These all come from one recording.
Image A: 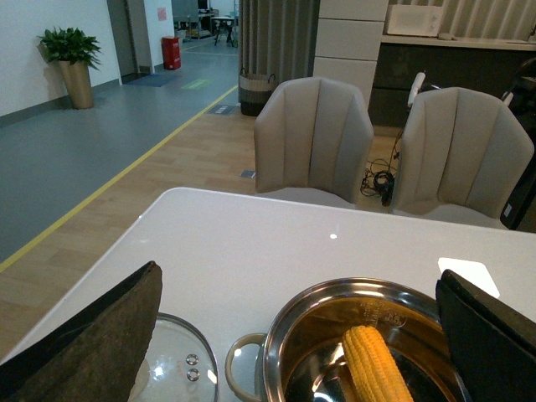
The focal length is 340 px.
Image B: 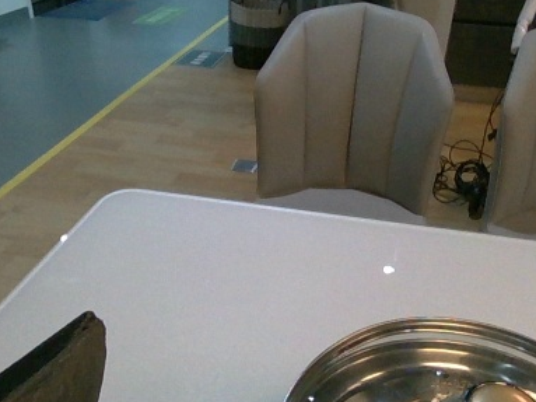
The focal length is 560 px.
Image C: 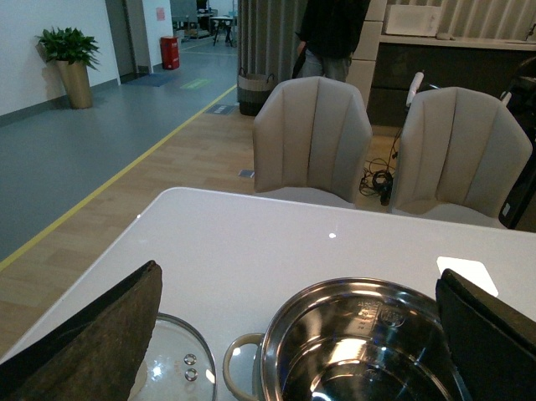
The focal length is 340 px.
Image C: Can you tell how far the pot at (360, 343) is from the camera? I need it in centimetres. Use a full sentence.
The camera is separated from the pot at (360, 343) by 40.2 cm.

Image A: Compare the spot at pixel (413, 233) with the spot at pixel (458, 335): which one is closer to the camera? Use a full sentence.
For the spot at pixel (413, 233) versus the spot at pixel (458, 335), closer to the camera is the spot at pixel (458, 335).

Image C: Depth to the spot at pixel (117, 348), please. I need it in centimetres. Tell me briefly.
The spot at pixel (117, 348) sits 7.6 cm from the camera.

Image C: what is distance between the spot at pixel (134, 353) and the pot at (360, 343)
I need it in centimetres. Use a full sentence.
Taking depth into account, the spot at pixel (134, 353) and the pot at (360, 343) are 37.3 cm apart.

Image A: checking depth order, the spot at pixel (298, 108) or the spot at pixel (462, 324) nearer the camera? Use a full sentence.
Comparing the spot at pixel (298, 108) and the spot at pixel (462, 324), the smaller distance from the camera belongs to the spot at pixel (462, 324).

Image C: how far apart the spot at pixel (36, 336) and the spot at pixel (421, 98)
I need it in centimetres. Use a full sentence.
The Euclidean distance from the spot at pixel (36, 336) to the spot at pixel (421, 98) measures 132.7 cm.

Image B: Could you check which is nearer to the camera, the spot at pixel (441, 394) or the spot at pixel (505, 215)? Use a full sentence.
Measured from the camera, the closer of the spot at pixel (441, 394) and the spot at pixel (505, 215) is the spot at pixel (441, 394).

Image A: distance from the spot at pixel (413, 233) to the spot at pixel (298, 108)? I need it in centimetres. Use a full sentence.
Going straight from the spot at pixel (413, 233) to the spot at pixel (298, 108) covers 79.9 cm.

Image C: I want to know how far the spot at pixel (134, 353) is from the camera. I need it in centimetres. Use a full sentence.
The estimated depth of the spot at pixel (134, 353) from the camera is 8.4 cm.

